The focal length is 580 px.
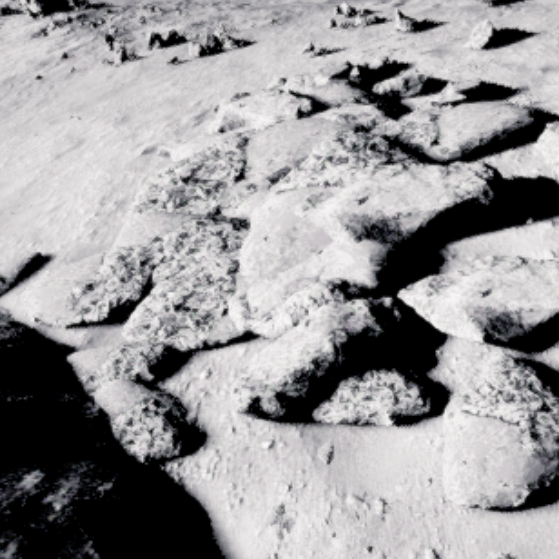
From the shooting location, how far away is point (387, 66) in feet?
33.5

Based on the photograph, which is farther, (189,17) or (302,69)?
(189,17)

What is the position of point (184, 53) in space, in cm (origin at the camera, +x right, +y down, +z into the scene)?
(-263, -612, 1549)

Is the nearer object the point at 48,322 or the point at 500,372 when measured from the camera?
the point at 500,372

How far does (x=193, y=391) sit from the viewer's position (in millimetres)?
4626

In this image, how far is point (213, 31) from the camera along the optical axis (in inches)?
688

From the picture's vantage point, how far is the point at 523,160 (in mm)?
6209

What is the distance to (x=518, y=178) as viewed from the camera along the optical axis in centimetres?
591

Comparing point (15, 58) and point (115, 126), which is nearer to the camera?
point (115, 126)

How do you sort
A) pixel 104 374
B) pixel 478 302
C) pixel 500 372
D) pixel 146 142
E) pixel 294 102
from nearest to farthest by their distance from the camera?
pixel 500 372
pixel 478 302
pixel 104 374
pixel 294 102
pixel 146 142

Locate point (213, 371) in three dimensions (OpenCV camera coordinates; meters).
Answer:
(-0.56, 0.75, 4.75)

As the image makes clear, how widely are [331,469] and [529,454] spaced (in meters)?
1.15

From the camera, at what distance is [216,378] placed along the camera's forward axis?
4.67 m

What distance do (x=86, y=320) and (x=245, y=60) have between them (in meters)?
9.31

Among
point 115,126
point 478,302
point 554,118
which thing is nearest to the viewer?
point 478,302

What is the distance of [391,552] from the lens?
3206 mm

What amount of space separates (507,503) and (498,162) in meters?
4.11

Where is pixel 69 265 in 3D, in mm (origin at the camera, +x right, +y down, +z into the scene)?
(-2375, -156, 6375)

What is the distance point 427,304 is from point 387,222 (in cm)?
116

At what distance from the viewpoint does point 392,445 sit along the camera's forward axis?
3.74 meters

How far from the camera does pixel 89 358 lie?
16.7ft

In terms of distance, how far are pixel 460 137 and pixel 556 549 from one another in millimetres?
4578

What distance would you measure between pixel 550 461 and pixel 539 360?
87 cm
